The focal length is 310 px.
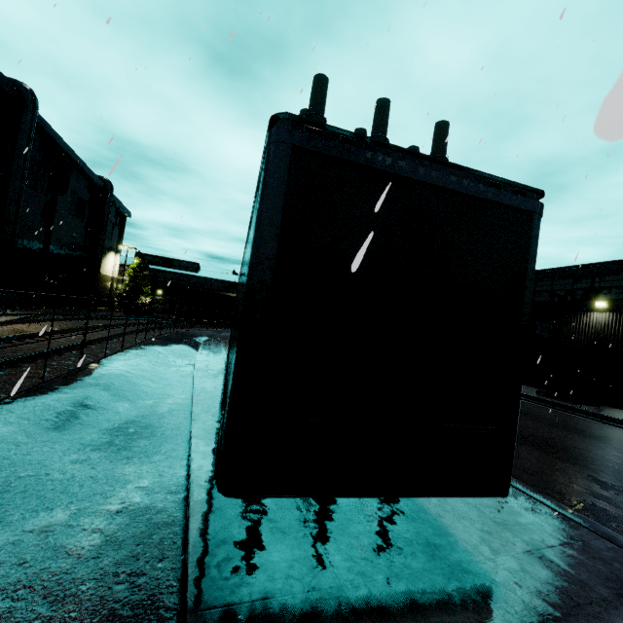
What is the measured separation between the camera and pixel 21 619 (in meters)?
2.50

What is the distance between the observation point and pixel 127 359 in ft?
38.4

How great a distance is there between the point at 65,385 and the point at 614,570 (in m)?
10.2

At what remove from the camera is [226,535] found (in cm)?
310

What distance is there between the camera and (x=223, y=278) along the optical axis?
58.1 metres

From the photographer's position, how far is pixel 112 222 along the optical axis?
46.1 metres

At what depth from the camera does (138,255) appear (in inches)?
1949

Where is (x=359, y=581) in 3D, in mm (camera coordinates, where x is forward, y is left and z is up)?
(2766, -428, -2398)

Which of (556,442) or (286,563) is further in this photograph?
(556,442)

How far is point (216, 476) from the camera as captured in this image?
2395 millimetres

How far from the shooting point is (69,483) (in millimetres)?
4336

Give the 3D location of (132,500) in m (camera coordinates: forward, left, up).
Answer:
(4.15, 2.38, -2.52)

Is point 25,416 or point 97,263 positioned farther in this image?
point 97,263

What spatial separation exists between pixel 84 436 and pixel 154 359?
24.8 ft

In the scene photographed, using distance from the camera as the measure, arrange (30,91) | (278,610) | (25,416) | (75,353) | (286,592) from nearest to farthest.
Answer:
(278,610)
(286,592)
(25,416)
(75,353)
(30,91)

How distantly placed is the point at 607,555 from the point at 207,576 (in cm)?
451

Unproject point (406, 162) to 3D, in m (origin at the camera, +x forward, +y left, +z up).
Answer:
(2.59, -0.79, 1.24)

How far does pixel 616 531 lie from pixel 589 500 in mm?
978

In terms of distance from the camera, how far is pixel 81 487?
4285mm

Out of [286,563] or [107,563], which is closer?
[286,563]

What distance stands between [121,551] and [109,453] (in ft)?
8.07

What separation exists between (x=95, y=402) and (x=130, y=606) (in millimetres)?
5514

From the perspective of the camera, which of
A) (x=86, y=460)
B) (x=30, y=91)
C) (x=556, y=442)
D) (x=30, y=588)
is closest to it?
(x=30, y=588)
